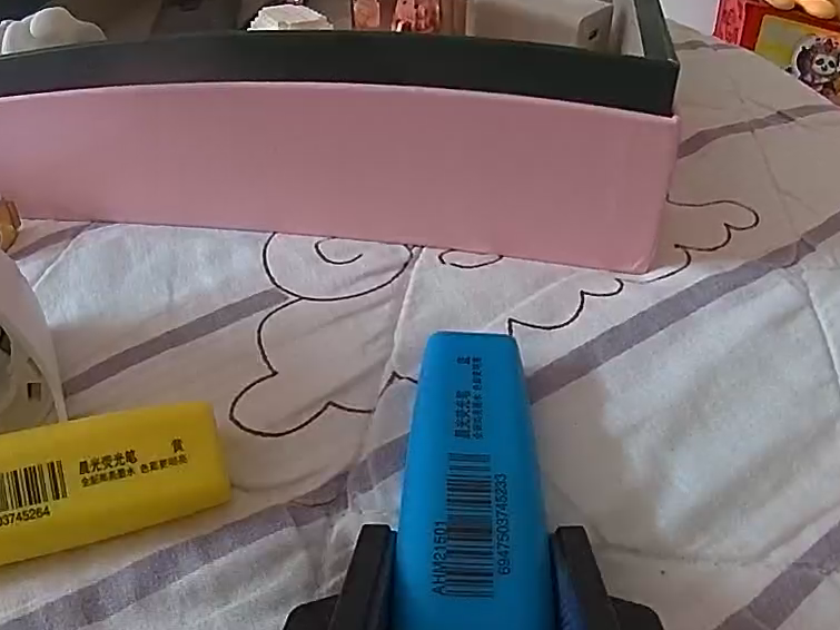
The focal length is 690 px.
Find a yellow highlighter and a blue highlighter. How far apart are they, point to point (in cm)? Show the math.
Yellow highlighter: at (69, 483), depth ≈ 11.4 cm
Blue highlighter: at (471, 629), depth ≈ 9.6 cm
Difference across the image ≈ 7.8 cm
Depth difference = 11.4 − 9.6 = 1.8 cm
Total distance = √(difference across the image² + depth difference²) = √(7.8² + 1.8²) = 8.0 cm
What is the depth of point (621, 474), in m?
0.132
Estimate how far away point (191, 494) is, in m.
0.120
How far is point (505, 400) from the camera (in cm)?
13.4
